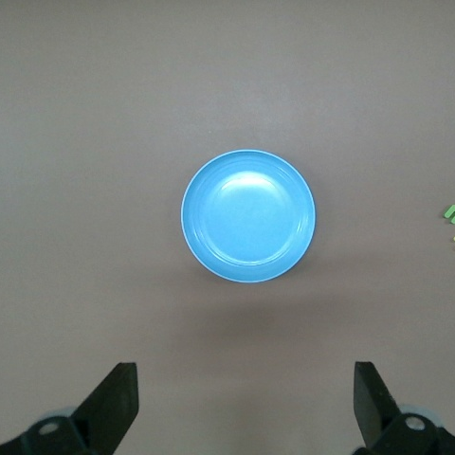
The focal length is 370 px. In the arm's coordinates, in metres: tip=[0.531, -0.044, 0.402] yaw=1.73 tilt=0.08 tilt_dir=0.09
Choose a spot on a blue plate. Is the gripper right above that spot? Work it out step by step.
Blue plate: at (246, 209)
Spot straight below the gripper: (265, 228)
Offset right in the image: about -0.026 m
Offset up in the image: about 0.031 m
Image right, in the arm's axes = (cos(yaw), sin(yaw)) = (cos(1.73), sin(1.73)) = (-0.159, 0.987)
Image up, in the arm's axes = (-sin(yaw), cos(yaw)) = (-0.987, -0.159)
Move = offset right * image right + offset up * image up = -0.026 * (-0.159, 0.987) + 0.031 * (-0.987, -0.159) = (-0.026, -0.031) m
Goal = tip + move = (0.531, -0.044) + (-0.026, -0.031) = (0.505, -0.075) m
Distance to move = sqrt((-0.026)^2 + (-0.031)^2) = 0.040 m
Lined up (within 0.02 m)? 0.040 >= 0.02, so no
